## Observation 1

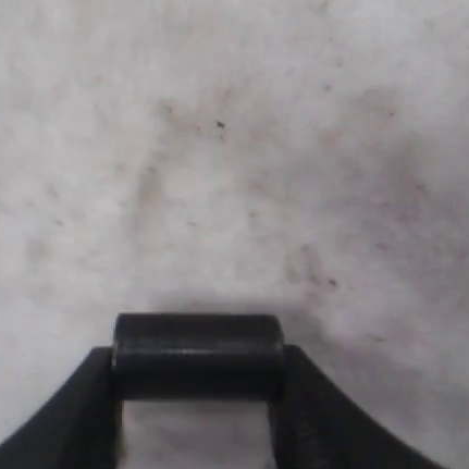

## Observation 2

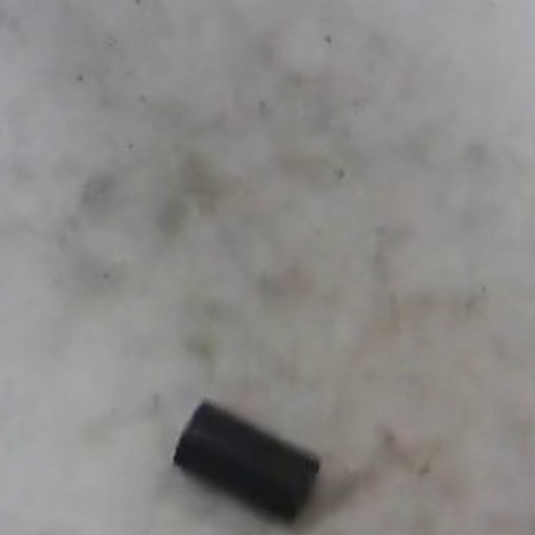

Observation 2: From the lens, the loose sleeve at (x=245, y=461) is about 253 mm away.
